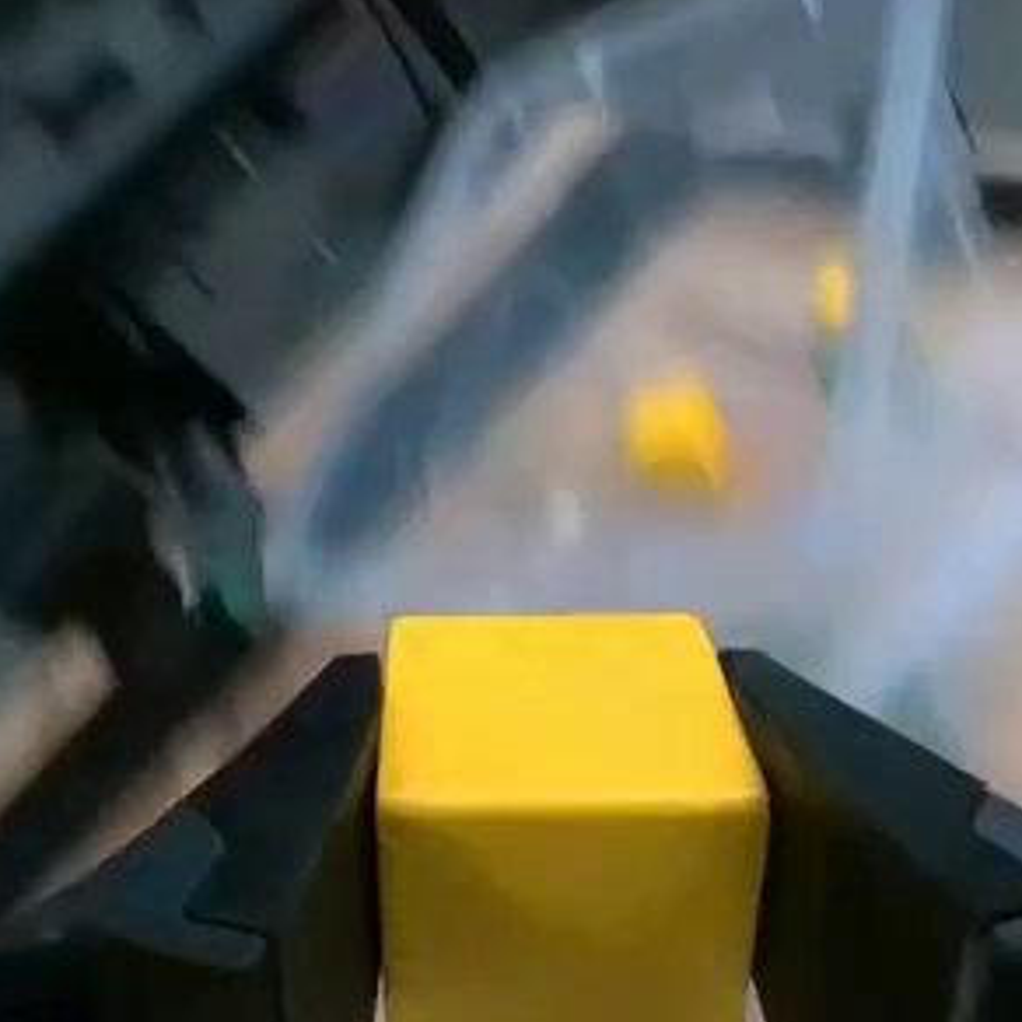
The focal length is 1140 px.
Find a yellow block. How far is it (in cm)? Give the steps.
Location: (568, 778)
Edge pixels: (379, 847), (761, 847)
Size in the image = 761 - 379 = 382 px
Actual size ≈ 2.9 cm
Distance from the camera = focal length · actual size / size in the image = 1140 · 2.9 / 382 = 8.7 cm
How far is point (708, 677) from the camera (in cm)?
9.8
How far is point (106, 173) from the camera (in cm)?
82.6
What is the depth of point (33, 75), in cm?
104.5
